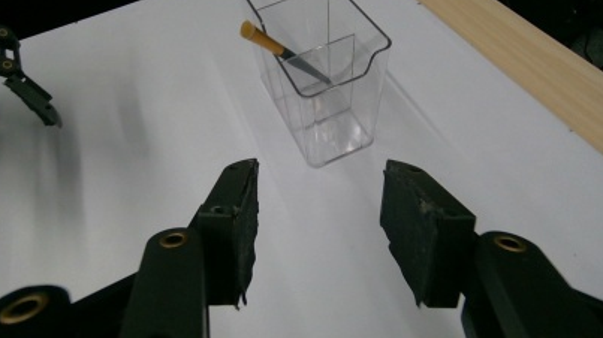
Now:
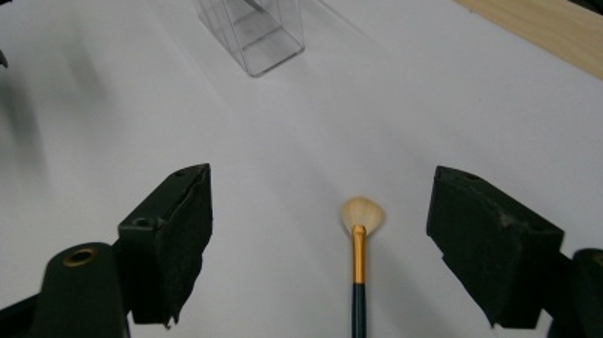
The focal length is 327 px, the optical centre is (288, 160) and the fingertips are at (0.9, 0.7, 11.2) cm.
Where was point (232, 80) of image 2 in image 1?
[288, 162]
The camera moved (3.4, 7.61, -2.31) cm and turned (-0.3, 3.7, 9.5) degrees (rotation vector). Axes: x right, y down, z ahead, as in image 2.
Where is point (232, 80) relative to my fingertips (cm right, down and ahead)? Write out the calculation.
Match in image 1: (288, 162)
Lens distortion: small
With the camera's turn undone = (288, 162) rotated by (0.3, -3.7, -9.5) degrees = (267, 162)
Disparity in y = 162 - 80 = 82 px
Pixels from centre = 162 - 160 = 2 px
Depth = (focal length * move down - pixels from centre * move ahead) / disparity = (327 * 7.61 - 2 * (-2.31)) / 82 = (2488.47 - (-4.62)) / 82 = 2493.09 / 82 = 30.4 cm
Right of the camera = (x - centre x) * depth / focal length = (232 - 288) * 30.4 / 327 = -5.2 cm
Down from the camera = (y - centre y) * depth / focal length = (80 - 160) * 30.4 / 327 = -7.4 cm
Offset = (right, down, depth) - fingertips = (-5.2, -7.4, 30.4) - (0.9, 0.7, 11.2) = (-6.1, -8.1, 19.2) cm
Between the fingers? no
